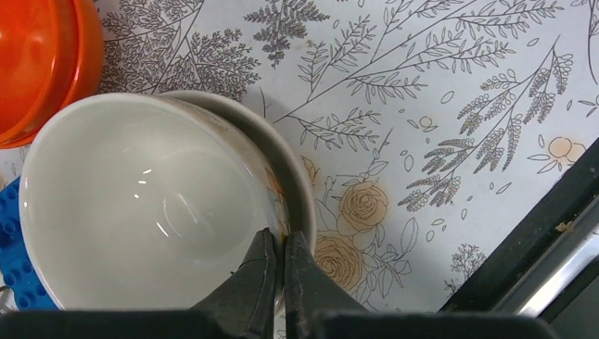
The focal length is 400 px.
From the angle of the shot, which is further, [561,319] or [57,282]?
[561,319]

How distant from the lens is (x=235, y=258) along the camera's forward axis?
192 mm

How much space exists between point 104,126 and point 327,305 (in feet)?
0.399

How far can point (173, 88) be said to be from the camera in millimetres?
243

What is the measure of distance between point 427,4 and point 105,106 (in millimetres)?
167

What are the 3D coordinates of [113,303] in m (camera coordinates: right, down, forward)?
(-0.085, 0.061, 0.176)

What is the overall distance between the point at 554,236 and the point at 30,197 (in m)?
0.259

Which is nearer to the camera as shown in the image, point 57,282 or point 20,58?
point 57,282

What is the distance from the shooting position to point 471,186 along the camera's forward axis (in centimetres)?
21.8

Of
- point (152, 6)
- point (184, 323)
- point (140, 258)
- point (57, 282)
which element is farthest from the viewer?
point (152, 6)

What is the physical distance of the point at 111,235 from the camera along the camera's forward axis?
0.181m

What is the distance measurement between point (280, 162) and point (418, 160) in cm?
7.7

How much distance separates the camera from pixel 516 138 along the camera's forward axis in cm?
21.3

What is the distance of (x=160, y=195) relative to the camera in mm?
185

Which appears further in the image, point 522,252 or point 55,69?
point 522,252

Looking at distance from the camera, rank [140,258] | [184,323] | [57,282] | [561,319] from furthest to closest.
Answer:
1. [561,319]
2. [140,258]
3. [57,282]
4. [184,323]

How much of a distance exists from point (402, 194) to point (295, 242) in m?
0.115

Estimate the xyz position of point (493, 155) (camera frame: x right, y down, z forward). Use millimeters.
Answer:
(102, -7, 215)

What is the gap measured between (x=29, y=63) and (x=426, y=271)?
9.78 inches

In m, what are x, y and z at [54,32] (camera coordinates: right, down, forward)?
(-0.109, -0.061, 0.176)

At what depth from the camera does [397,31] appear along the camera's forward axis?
0.717 feet

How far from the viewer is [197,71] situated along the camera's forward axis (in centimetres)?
23.9

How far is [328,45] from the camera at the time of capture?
225 mm
